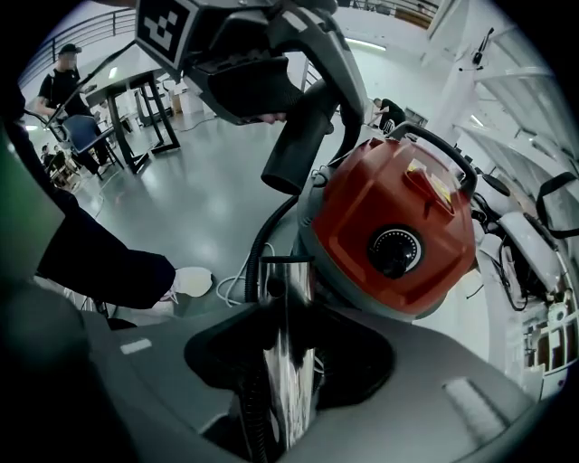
Q1. Checking: how far is pixel (168, 192) from my camera right now in centimetres? Round it. Digits only.
A1. 66

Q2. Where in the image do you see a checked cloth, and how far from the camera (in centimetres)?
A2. No checked cloth in this image

